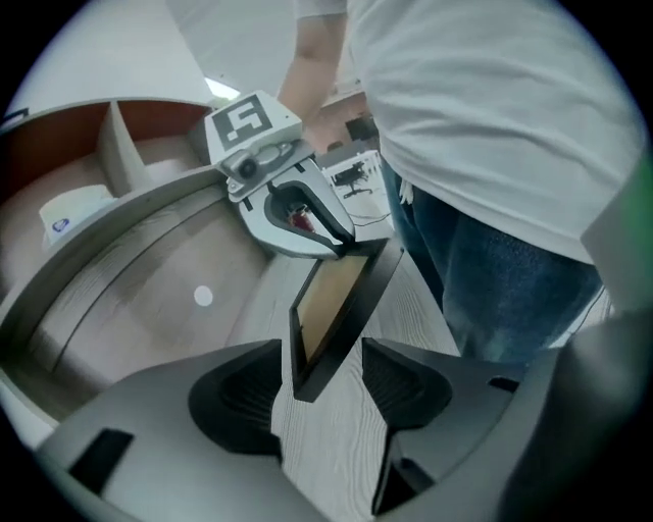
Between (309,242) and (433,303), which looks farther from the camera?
(433,303)

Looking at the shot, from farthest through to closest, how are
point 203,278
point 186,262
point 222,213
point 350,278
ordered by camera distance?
point 222,213 → point 203,278 → point 186,262 → point 350,278

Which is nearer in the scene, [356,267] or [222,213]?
[356,267]

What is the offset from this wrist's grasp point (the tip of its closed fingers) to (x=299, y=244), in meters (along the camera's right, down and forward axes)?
(-0.032, -0.071, 0.030)

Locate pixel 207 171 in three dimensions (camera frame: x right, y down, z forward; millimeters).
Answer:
(-264, -205, 266)

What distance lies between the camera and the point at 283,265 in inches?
19.31

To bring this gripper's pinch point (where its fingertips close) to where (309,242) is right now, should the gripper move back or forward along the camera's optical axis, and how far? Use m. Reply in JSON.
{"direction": "forward", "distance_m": 0.029}

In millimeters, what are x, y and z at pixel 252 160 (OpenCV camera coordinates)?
(-68, -96, 121)

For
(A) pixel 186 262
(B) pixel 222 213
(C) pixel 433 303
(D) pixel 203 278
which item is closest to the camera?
(C) pixel 433 303

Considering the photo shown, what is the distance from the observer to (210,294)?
1.087 feet

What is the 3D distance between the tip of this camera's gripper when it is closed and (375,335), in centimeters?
12.7

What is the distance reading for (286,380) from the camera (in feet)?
0.658

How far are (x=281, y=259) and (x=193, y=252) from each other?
280 millimetres

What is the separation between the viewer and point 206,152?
353mm

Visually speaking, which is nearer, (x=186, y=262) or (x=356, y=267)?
(x=356, y=267)

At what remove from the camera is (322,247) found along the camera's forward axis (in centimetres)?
13.8

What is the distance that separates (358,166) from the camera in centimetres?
324.3

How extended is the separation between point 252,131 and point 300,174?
65mm

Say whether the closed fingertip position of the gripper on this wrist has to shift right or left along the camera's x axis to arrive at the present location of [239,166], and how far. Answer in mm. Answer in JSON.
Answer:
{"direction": "left", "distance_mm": 86}

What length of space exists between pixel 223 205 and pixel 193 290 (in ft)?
0.971

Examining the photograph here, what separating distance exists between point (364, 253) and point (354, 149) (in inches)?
146.20

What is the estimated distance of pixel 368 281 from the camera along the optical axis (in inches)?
3.32

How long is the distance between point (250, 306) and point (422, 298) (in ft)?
1.336

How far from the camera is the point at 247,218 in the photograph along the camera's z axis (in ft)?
0.462

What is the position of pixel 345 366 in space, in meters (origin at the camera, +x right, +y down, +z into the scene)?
(0.028, 0.144, 0.189)

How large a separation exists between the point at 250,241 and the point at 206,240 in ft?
0.583

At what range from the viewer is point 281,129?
11.7cm
